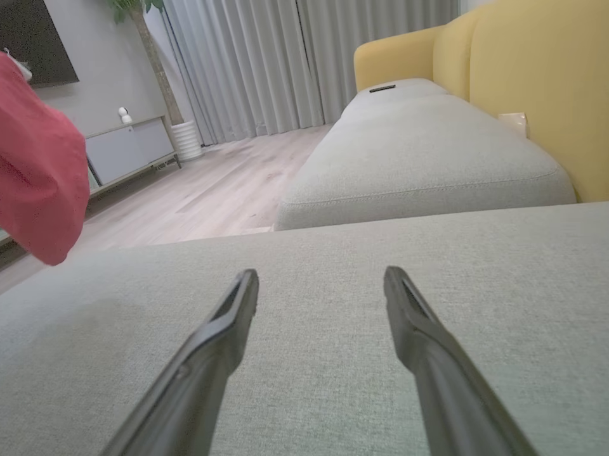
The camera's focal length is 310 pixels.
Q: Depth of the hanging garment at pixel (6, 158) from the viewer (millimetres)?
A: Approximately 232 mm.
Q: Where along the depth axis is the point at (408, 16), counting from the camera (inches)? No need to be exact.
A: Maybe 121 in.
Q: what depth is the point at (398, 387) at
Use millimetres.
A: That's 171 mm.
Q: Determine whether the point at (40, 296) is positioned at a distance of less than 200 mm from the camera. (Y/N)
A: N.
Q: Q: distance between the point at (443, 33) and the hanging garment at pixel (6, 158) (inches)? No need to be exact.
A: Around 91 in.
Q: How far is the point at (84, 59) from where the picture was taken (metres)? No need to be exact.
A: 2.64 m or so.
